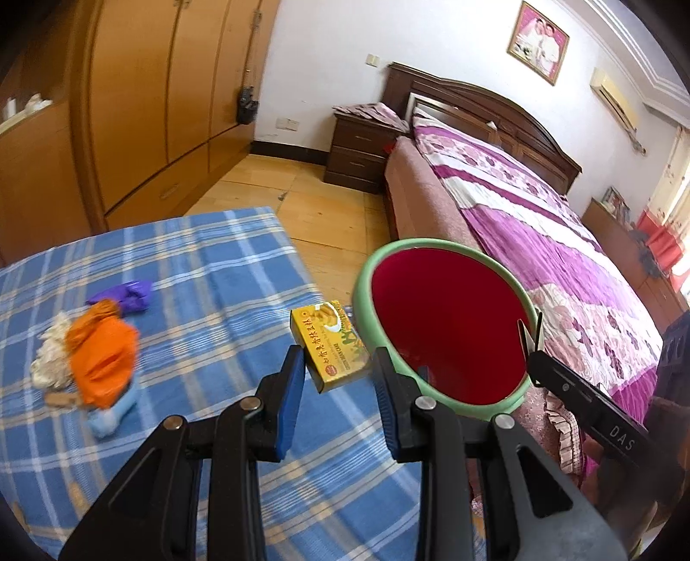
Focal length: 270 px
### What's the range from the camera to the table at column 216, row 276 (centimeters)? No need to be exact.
26

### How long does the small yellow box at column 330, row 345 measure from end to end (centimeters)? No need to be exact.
4

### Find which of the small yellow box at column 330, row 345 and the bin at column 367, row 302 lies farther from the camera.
bin

